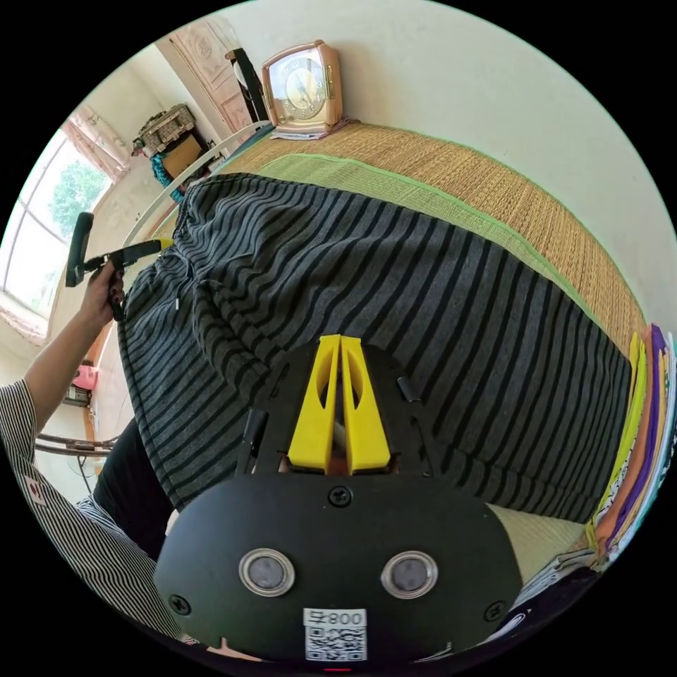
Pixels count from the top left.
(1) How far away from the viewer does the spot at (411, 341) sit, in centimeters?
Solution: Around 19.2cm.
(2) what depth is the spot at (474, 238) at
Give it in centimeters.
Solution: About 20.2cm from the camera.
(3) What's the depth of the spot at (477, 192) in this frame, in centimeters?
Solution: Roughly 23.2cm from the viewpoint.
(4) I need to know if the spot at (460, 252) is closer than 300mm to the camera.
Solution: Yes
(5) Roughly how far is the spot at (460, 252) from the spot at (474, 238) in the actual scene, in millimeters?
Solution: Estimated: 34mm.
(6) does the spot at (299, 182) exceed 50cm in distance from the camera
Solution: No
